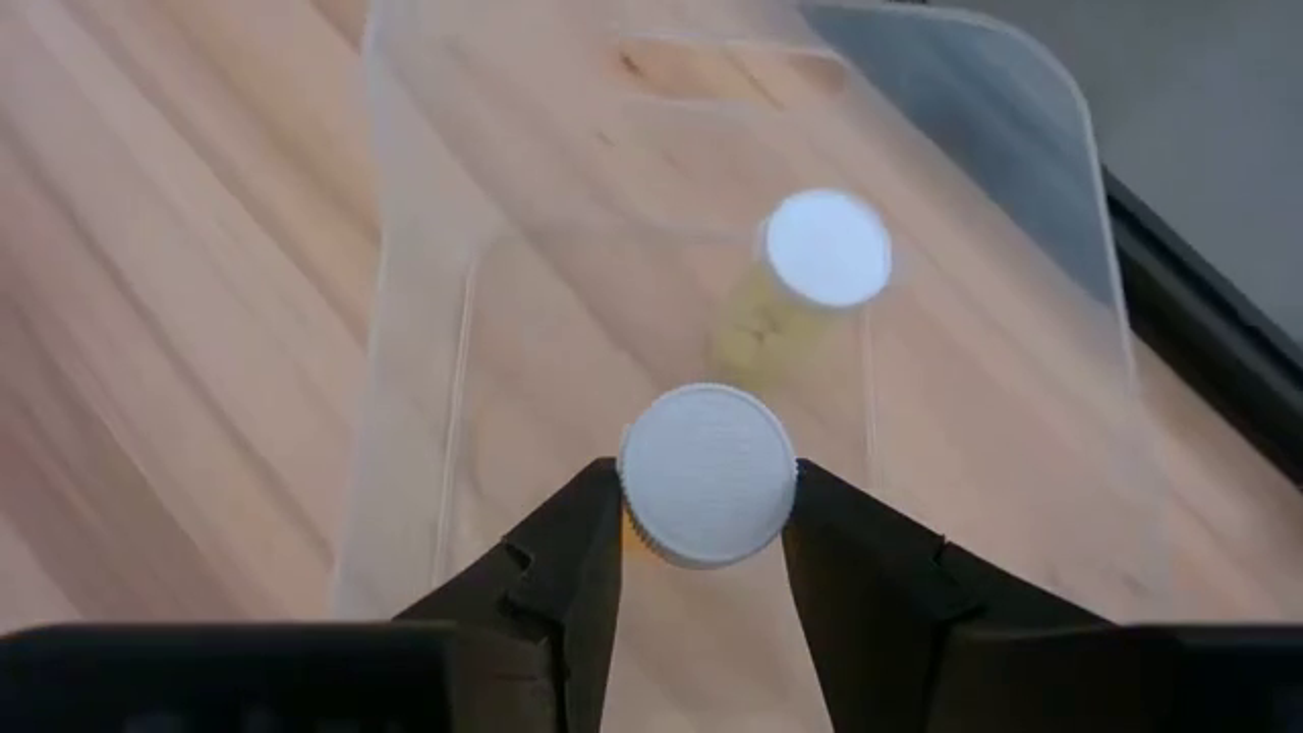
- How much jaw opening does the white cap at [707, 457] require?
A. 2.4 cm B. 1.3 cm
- A. 2.4 cm
